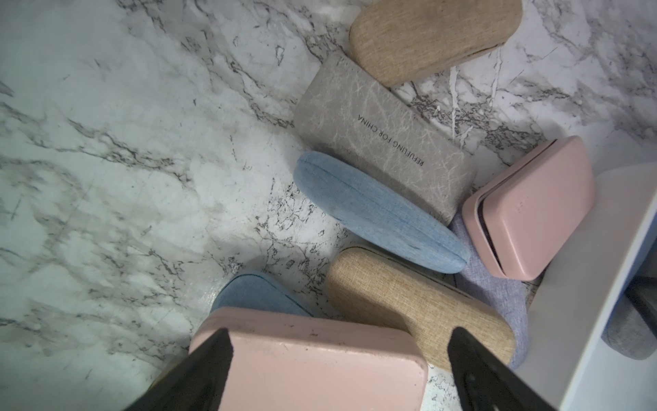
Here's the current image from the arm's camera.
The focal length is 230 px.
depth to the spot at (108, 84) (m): 0.186
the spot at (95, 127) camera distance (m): 0.186
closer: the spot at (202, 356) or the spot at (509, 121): spot at (202, 356)
